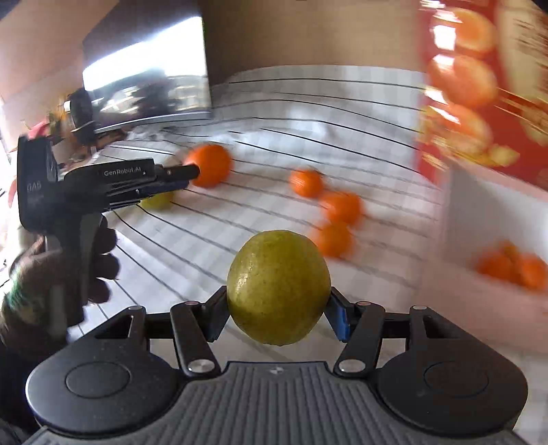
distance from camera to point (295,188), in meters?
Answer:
0.347
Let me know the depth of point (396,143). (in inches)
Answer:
14.9
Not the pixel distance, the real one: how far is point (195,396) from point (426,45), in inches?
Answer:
16.2
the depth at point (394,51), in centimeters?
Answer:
31.7
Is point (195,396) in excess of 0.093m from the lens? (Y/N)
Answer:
N.
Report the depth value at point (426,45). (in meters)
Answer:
0.235
